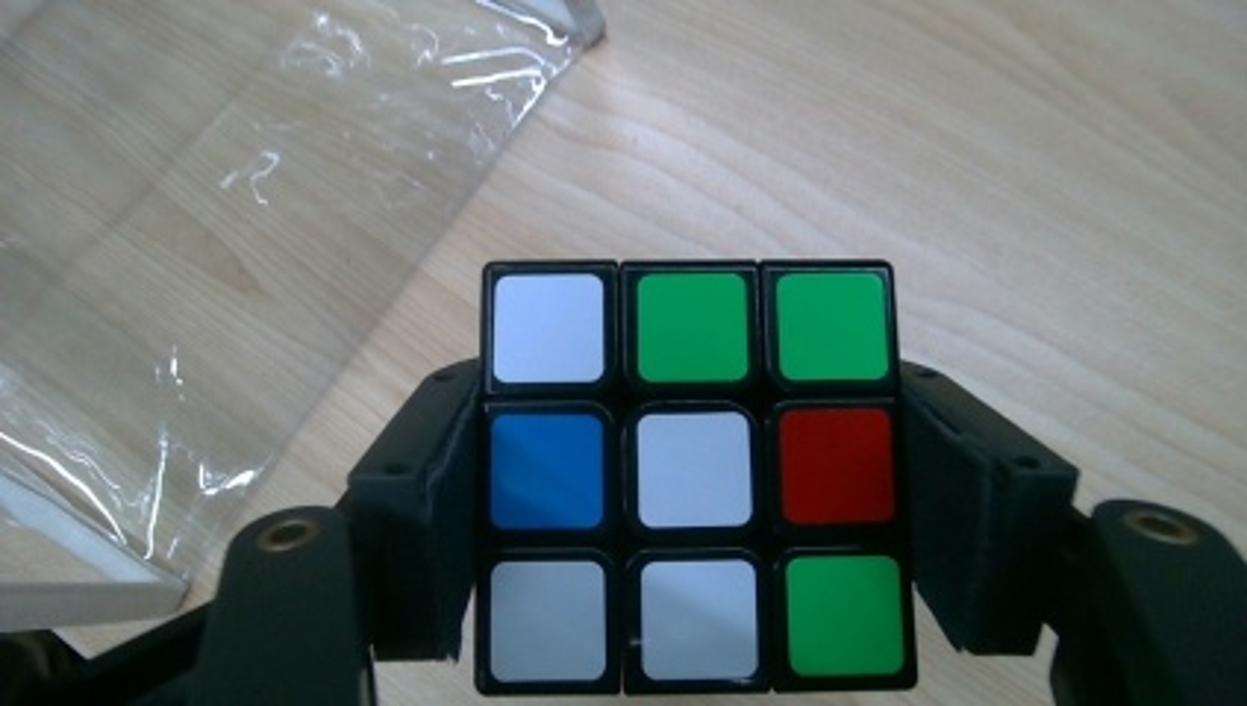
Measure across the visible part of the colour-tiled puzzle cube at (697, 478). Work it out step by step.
True size: about 5.5 cm
Edge pixels: (483, 478), (901, 478)
Apparent size = 901 - 483 = 418 px
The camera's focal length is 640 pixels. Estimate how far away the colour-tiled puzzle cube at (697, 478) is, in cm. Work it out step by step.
Depth = focal length * true size / apparent size = 640 * 5.5 / 418 = 8.4 cm
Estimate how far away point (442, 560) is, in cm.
7.0
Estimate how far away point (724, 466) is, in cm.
8.5
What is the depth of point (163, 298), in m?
0.22
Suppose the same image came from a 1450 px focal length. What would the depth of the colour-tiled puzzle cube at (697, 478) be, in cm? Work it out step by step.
Depth = focal length * true size / apparent size = 1450 * 5.5 / 418 = 19.1 cm
